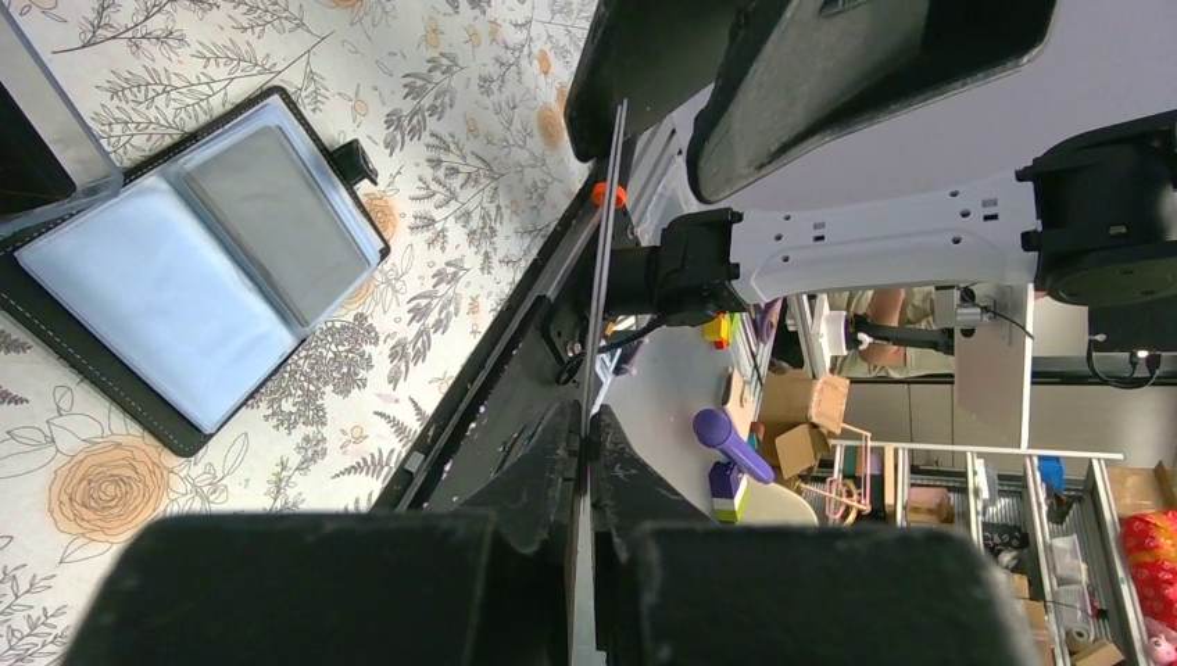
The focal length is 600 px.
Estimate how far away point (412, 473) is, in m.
0.373
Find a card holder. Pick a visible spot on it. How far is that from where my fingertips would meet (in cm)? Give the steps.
Where the fingertips would meet: at (582, 414), depth ≈ 14.9 cm
Card holder: at (153, 285), depth ≈ 24.3 cm
Ahead = object depth - fingertip depth = 24.3 - 14.9 = 9.4 cm
Right of the fingertips ≈ -17.8 cm
Down from the fingertips ≈ -4.1 cm
Distance = √(ahead² + right² + down²) = √(9.4² + (-17.8)² + (-4.1)²) = 20.5 cm
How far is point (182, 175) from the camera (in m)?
0.251
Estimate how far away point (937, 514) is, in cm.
387.8
